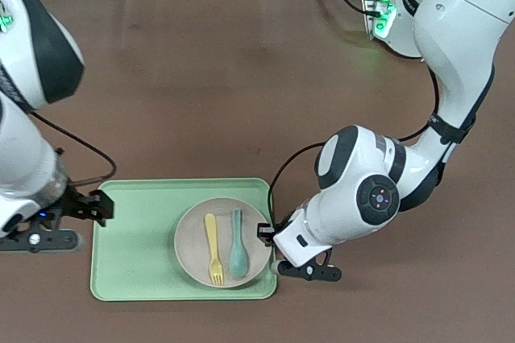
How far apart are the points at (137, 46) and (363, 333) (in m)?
0.843
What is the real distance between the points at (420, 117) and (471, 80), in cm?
54.4
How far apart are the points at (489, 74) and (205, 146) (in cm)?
62.1
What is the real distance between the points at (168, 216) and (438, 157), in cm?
55.5
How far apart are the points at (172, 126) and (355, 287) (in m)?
0.537
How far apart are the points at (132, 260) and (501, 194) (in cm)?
81.1
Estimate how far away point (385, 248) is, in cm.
111.6
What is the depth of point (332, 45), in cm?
130.7
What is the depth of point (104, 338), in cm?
106.4
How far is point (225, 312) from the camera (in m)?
1.074
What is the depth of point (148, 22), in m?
1.326
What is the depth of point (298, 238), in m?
0.853
